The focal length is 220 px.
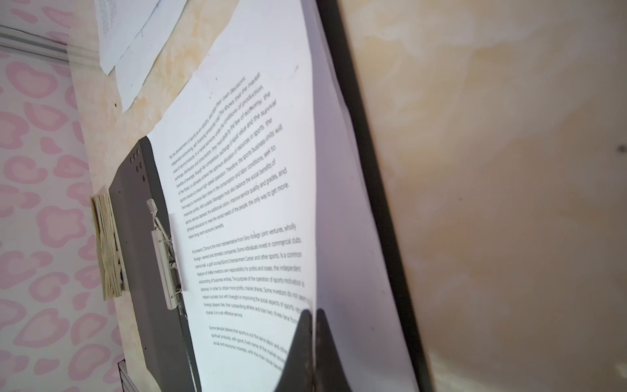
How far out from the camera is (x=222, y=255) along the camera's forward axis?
16.3 centimetres

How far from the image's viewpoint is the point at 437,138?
0.258 feet

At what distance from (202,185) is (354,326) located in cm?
14.1

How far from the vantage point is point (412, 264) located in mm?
89

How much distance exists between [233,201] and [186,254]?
9.6 cm

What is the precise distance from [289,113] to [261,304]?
110mm

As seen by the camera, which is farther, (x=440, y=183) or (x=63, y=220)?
(x=63, y=220)

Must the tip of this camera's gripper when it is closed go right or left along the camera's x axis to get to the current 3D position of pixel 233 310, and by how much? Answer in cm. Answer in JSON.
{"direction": "left", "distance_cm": 5.7}

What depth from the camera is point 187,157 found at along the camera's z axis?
182mm

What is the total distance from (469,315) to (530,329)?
0.62 inches

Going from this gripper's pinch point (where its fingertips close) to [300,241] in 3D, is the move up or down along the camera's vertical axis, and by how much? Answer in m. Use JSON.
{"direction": "up", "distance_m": 0.029}

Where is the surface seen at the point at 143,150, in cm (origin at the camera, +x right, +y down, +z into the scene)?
(-18.7, -4.8, 24.4)

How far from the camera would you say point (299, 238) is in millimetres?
111

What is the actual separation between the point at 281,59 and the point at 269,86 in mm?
14

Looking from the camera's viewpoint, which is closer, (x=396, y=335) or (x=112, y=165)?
(x=396, y=335)

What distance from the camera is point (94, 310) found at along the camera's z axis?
0.54m

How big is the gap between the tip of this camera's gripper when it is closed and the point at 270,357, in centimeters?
7.3

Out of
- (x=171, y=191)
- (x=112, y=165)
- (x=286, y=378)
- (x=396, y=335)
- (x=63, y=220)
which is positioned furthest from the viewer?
(x=63, y=220)

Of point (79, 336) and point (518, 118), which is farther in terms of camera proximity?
point (79, 336)

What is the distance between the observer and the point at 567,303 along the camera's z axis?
2.51 inches

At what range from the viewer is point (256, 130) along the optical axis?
0.404ft

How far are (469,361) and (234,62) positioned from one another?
176mm

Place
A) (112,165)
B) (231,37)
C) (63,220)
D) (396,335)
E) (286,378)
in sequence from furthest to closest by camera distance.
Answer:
(63,220) → (112,165) → (231,37) → (396,335) → (286,378)

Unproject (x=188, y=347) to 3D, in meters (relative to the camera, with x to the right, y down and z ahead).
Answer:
(-0.132, 0.150, 0.234)

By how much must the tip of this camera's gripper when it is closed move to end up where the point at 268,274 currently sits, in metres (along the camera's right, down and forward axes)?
(-0.024, -0.007, 0.037)

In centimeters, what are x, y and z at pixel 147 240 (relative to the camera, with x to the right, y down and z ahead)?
(-20.3, 5.1, 27.1)

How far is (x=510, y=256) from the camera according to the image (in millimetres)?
70
